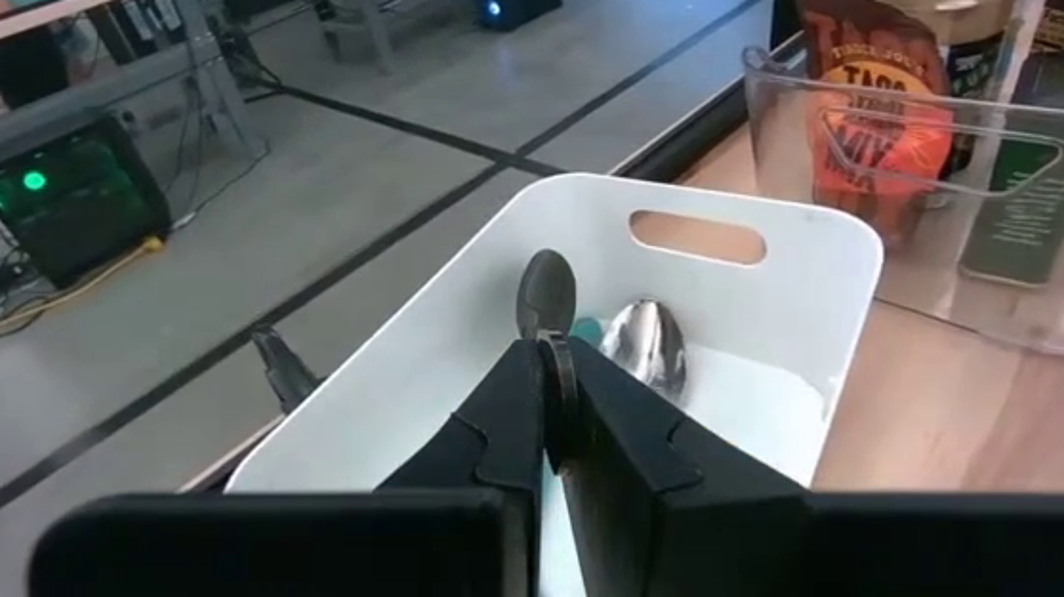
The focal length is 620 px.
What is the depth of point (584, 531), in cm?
8.3
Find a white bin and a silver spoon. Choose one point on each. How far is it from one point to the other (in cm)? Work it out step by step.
White bin: at (771, 313), depth ≈ 24.7 cm
Silver spoon: at (643, 340), depth ≈ 26.0 cm
Difference in the image plane ≈ 5.0 cm
Depth difference = 26.0 − 24.7 = 1.3 cm
Distance = √(difference in the image plane² + depth difference²) = √(5.0² + 1.3²) = 5.2 cm
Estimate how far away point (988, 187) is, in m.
0.232
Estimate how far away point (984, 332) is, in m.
0.258
